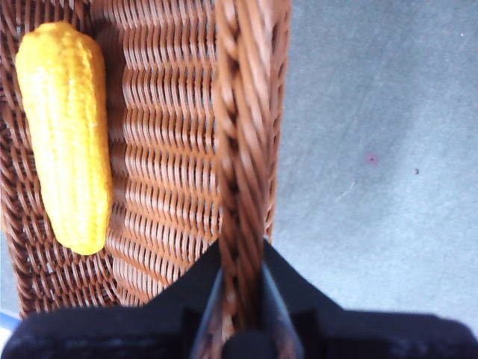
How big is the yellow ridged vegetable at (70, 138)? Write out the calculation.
Physical size ≈ 14.3 cm
Edges: (54, 23), (86, 254)
Size in the image = √((86 − 54)² + (254 − 23)²) = 233 px
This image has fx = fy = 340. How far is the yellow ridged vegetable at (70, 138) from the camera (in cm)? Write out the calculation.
Distance from the camera = focal length × physical size / size in the image = 340 × 14.3 / 233 = 20.9 cm
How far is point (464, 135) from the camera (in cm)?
28.1
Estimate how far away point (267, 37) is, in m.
0.092
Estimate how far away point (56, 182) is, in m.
0.209
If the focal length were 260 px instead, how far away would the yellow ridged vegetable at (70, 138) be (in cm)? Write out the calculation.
Distance from the camera = focal length × physical size / size in the image = 260 × 14.3 / 233 = 16.0 cm
